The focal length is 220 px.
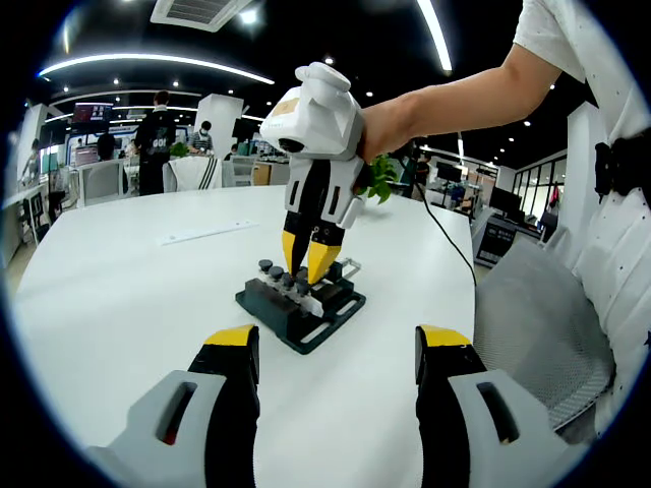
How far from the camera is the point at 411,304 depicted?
336 millimetres

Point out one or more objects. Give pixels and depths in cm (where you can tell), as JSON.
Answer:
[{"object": "grey mesh chair", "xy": [539, 315]}, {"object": "vise", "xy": [301, 308], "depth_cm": 23.4}]

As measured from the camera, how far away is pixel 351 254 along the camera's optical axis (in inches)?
19.85

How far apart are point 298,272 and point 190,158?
1070 mm

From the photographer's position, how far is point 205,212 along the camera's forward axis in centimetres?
62.3

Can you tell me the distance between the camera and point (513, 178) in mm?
4587

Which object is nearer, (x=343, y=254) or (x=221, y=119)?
(x=343, y=254)

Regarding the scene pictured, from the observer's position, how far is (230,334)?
0.284 feet

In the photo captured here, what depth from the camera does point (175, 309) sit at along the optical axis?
0.727 feet

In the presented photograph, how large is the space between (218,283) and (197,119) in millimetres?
6087

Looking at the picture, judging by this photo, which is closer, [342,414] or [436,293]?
[342,414]

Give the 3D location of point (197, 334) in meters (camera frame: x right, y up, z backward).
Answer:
(-0.159, -0.115, -0.197)

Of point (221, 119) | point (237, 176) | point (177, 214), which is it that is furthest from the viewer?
point (221, 119)

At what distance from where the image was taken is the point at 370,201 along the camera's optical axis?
1.321 metres

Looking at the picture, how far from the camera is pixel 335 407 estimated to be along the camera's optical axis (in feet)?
0.501

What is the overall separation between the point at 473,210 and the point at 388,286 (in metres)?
4.429

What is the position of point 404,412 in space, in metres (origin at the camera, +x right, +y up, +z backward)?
(0.068, -0.169, -0.148)

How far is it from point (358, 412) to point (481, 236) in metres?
2.924
